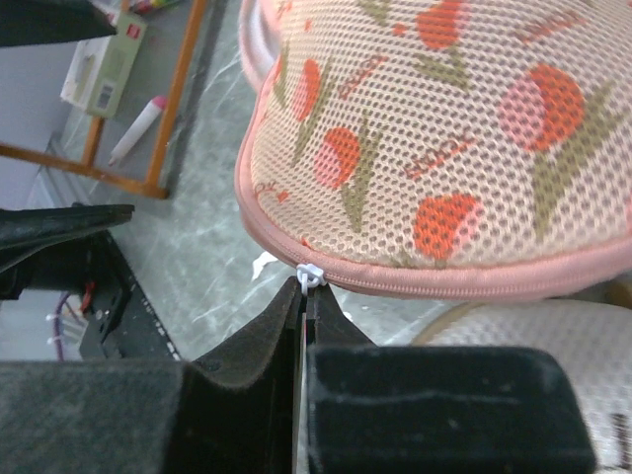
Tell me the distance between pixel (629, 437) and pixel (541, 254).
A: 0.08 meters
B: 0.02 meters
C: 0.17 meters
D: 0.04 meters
A
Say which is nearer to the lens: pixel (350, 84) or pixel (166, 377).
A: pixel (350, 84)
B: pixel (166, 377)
B
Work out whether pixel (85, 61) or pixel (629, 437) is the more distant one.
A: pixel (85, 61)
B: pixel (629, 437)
A
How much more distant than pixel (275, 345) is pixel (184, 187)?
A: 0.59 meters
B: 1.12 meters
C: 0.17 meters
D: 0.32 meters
D
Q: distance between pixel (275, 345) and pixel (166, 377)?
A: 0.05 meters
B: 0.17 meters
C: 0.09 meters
A
